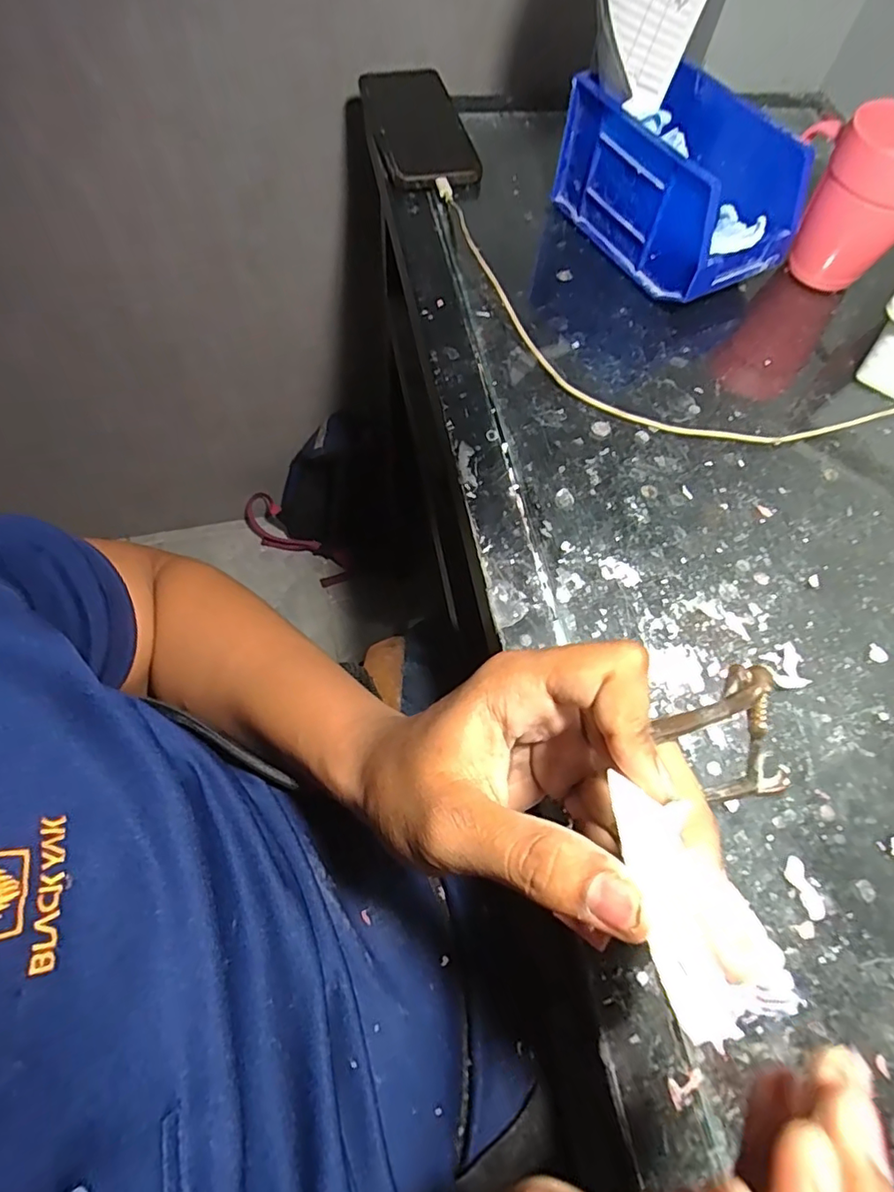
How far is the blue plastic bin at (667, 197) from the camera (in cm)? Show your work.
Edges: (553, 182), (810, 182)
Real size ≈ 19.7 cm
Apparent size = 810 − 553 = 257 px
Focal length ≈ 570 px
Distance = focal length × real size / apparent size = 570 × 19.7 / 257 = 43.7 cm
